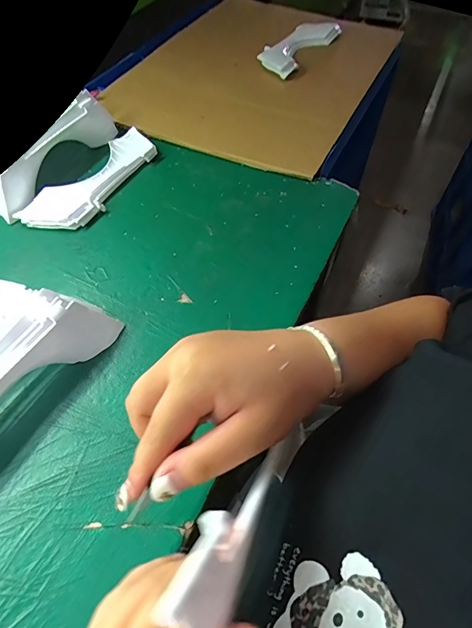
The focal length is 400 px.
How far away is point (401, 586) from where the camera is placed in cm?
17.7

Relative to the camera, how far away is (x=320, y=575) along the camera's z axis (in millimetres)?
199

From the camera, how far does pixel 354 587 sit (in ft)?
0.62

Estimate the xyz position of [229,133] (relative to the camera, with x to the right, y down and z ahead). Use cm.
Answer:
(-1.2, -31.3, 68.9)

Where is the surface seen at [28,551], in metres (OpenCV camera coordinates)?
(-0.184, 0.210, 0.351)

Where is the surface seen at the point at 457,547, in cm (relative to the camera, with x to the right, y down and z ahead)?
(9.6, 10.1, 17.2)

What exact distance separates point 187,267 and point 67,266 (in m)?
0.16

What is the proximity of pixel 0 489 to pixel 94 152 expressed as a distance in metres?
0.53

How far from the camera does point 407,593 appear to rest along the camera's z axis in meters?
0.17

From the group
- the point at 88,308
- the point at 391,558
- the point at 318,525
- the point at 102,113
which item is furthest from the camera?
the point at 102,113

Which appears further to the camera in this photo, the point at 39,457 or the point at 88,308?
the point at 88,308

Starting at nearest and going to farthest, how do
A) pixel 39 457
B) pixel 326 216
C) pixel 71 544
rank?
pixel 71 544 < pixel 39 457 < pixel 326 216

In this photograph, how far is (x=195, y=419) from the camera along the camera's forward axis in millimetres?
216

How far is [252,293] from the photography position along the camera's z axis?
51.1cm

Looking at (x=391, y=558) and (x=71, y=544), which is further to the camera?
(x=71, y=544)

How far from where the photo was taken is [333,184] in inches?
24.23

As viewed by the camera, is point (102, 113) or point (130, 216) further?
point (102, 113)

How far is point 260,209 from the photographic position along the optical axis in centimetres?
58.9

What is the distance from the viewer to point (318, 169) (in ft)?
2.08

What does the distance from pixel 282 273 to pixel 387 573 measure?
1.261 ft

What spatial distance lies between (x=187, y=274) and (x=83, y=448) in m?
0.24

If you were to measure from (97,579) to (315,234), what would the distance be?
0.47m

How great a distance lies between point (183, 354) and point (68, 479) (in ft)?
0.82
